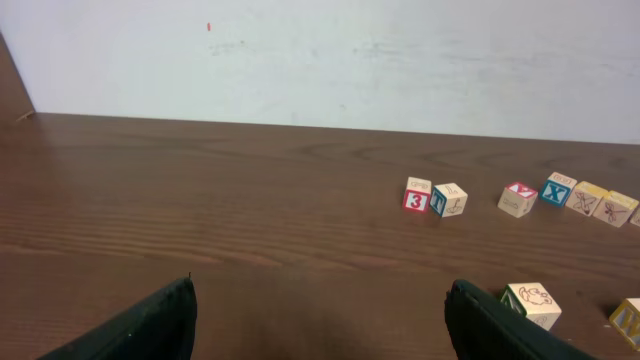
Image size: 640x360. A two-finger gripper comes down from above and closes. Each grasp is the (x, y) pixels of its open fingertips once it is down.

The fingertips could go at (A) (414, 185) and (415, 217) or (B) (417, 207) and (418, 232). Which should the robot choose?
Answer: A

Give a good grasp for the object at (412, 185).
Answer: [[396, 212], [434, 190]]

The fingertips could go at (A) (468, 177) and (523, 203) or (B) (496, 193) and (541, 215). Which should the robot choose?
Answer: B

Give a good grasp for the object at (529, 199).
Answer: [[486, 199], [543, 215]]

